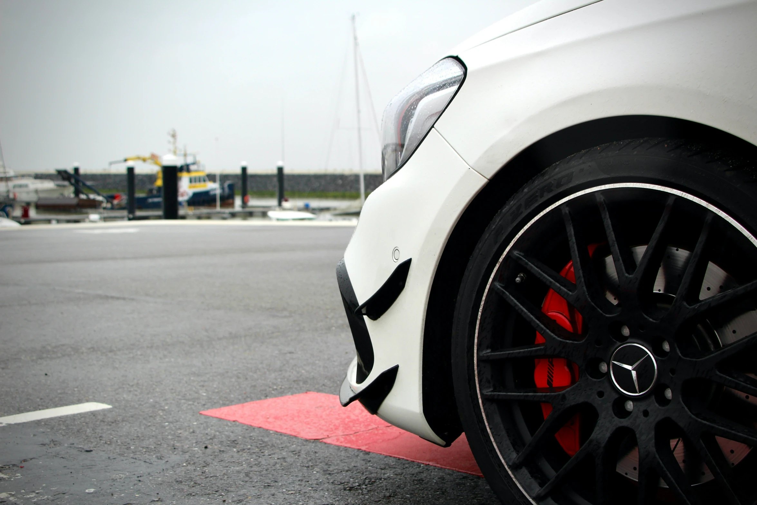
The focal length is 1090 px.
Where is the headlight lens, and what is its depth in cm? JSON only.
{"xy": [416, 112], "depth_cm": 167.8}
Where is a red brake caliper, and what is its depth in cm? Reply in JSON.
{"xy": [561, 365], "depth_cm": 152.5}
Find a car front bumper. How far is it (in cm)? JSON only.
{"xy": [374, 261], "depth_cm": 169.2}
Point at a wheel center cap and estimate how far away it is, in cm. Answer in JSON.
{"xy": [633, 369], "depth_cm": 139.0}
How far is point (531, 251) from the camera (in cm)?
150.3
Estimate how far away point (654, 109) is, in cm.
137.4
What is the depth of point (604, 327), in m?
1.42
